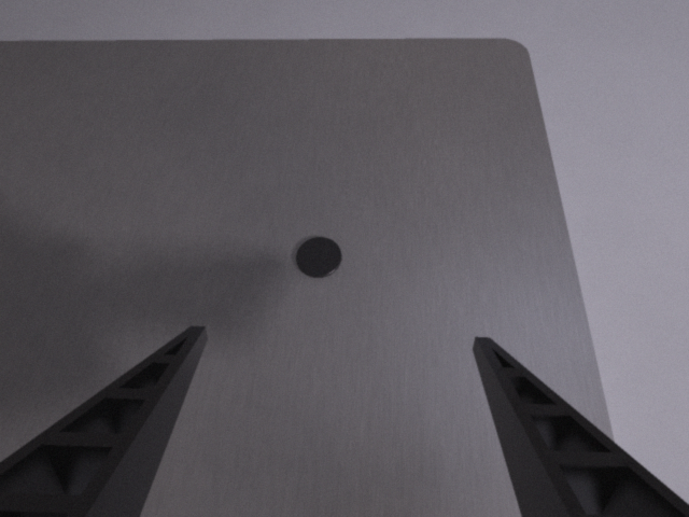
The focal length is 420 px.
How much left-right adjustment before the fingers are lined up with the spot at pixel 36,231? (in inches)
left by 7 in
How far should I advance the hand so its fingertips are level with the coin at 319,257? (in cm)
around 8 cm
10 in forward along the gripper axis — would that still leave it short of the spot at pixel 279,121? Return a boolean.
false
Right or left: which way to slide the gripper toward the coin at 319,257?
left
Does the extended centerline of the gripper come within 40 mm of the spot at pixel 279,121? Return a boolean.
false
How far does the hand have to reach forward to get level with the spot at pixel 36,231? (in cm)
around 11 cm
